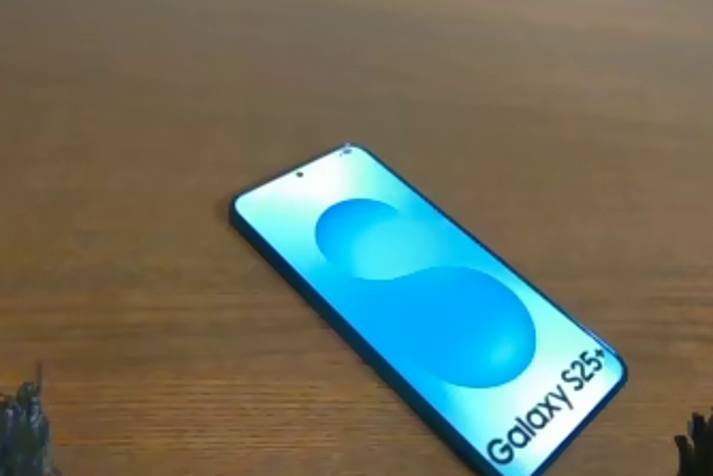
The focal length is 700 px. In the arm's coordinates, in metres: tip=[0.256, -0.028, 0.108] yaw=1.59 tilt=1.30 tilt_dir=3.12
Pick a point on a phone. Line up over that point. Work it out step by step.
Phone: pixel (494, 363)
Where the gripper would land: below the image
Offset right in the image ~ 0.063 m
Offset up in the image ~ 0.101 m
Image right, in the arm's axes = (cos(yaw), sin(yaw)) = (cos(1.59), sin(1.59)) = (-0.019, 1.000)
Image up, in the arm's axes = (-sin(yaw), cos(yaw)) = (-1.000, -0.019)
Move = offset right * image right + offset up * image up = 0.063 * (-0.019, 1.000) + 0.101 * (-1.000, -0.019) = (-0.102, 0.061) m
Target = tip + move = (0.256, -0.028) + (-0.102, 0.061) = (0.154, 0.033) m
Length of the move = sqrt((-0.102)**2 + 0.061**2) = 0.119 m
Lined up before the move (within 0.02 m)? 0.119 >= 0.02, so no
